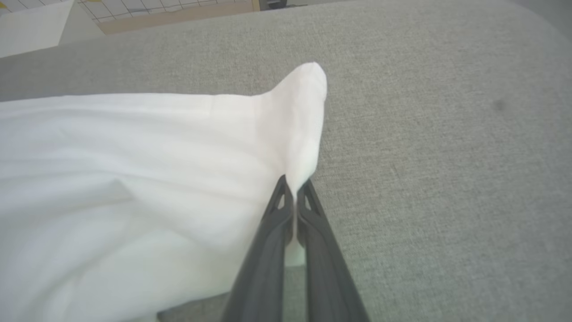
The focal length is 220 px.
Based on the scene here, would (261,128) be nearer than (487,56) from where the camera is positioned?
Yes

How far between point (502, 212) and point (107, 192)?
23.5 cm

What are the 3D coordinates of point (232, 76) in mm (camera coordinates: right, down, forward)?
(-40, -61, 160)

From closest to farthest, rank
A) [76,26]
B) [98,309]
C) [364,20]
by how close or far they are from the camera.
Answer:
1. [98,309]
2. [364,20]
3. [76,26]

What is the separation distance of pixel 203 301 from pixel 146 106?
5.07 inches

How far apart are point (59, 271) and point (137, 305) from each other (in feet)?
0.163

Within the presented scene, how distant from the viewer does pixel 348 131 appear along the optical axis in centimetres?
14.2

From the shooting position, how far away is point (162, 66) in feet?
0.544

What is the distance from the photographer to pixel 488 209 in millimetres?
126

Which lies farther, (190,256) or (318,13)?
(318,13)

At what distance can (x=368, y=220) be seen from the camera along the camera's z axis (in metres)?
0.121

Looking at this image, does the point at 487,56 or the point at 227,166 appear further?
the point at 487,56

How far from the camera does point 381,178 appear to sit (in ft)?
0.428

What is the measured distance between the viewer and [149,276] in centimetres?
11.7

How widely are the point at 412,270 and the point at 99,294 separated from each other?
0.547 feet

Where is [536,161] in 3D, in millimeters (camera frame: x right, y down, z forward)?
(164, 1, 139)

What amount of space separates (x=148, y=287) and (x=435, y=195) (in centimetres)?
16.8

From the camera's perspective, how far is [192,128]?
145mm

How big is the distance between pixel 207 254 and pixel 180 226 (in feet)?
0.072

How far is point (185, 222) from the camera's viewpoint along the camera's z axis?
123 millimetres

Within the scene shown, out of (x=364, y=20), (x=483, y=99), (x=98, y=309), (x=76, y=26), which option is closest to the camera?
(x=98, y=309)

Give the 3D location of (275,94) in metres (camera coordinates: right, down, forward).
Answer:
(-0.008, -0.045, 0.150)

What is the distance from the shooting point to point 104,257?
0.120m
